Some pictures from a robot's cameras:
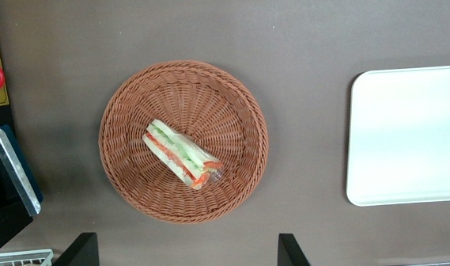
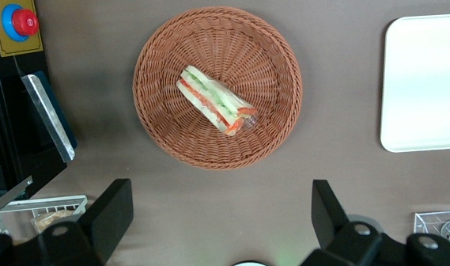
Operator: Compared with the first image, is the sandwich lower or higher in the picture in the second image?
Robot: Higher.
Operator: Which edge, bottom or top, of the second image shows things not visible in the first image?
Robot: Bottom.
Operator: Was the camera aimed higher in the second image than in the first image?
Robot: No.
